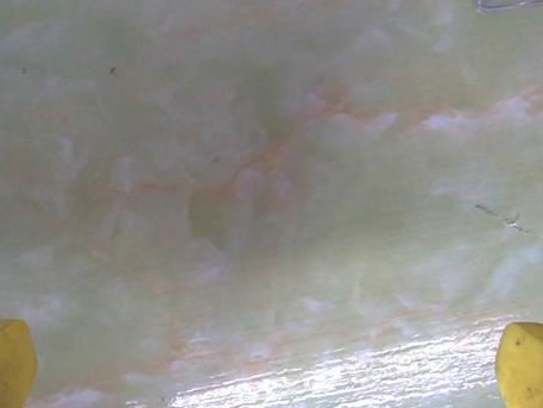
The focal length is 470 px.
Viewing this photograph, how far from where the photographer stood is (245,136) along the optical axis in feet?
0.495

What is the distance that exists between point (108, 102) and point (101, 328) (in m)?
0.074

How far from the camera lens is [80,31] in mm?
144

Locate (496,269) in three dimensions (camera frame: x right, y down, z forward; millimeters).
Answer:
(75, 22, 160)

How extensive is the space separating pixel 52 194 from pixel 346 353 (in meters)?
0.110

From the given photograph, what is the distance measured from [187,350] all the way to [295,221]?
55mm

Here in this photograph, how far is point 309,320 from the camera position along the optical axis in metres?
0.158

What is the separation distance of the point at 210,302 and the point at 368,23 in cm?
10.5

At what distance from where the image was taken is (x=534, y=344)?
8.4 centimetres

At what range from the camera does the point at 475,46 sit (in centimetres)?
15.2

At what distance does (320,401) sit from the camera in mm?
161

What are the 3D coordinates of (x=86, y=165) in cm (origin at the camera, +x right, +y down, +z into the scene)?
(-6.0, -1.2, 14.9)

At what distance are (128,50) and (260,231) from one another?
0.072 meters

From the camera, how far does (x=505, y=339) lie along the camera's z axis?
0.094 metres

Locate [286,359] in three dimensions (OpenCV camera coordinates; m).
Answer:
(0.005, 0.051, 0.159)

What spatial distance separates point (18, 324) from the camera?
8.9cm

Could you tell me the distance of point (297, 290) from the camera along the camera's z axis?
157mm

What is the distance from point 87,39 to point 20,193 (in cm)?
5.4
